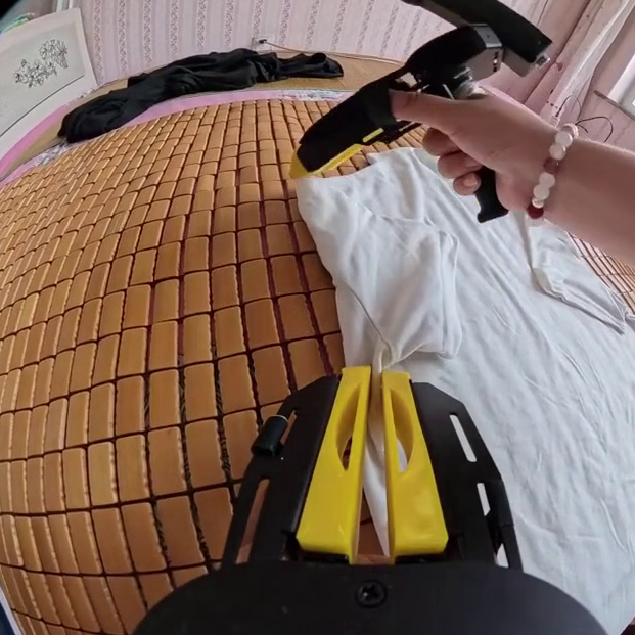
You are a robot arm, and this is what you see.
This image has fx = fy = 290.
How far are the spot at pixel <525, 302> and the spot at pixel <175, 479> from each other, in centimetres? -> About 30.8 cm.
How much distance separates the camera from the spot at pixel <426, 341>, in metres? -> Somewhere near 0.188 m.
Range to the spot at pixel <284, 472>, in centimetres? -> Somewhere near 7.2 cm.
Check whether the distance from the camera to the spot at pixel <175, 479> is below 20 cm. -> Yes.
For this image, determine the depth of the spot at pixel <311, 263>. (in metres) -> It's 0.229 m away.
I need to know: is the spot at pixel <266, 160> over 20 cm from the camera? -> Yes.
